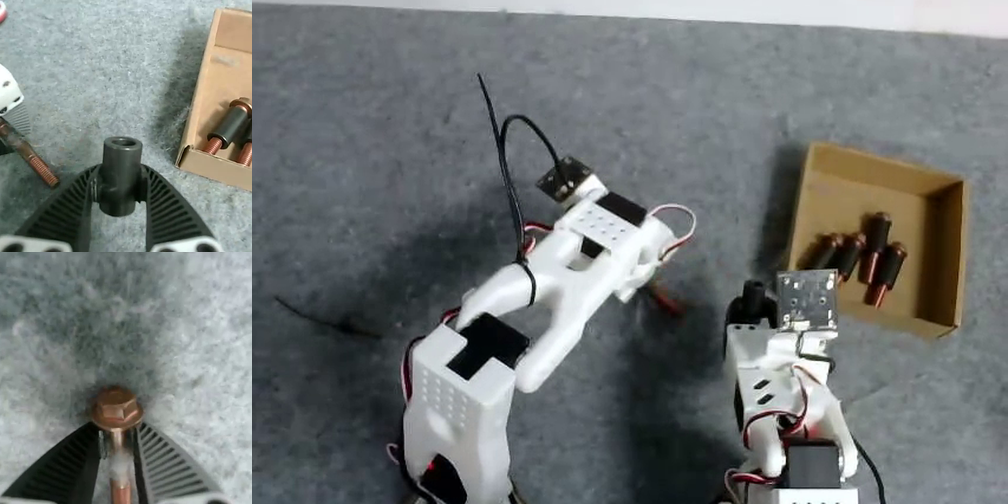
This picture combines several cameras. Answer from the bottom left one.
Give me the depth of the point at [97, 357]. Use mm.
99 mm
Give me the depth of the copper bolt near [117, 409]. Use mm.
102 mm
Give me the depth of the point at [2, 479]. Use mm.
111 mm
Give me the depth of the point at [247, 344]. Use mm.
108 mm
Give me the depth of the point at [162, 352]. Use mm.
103 mm
